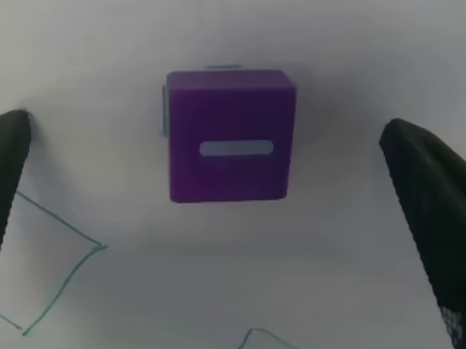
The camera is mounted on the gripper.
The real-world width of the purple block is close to 29mm.
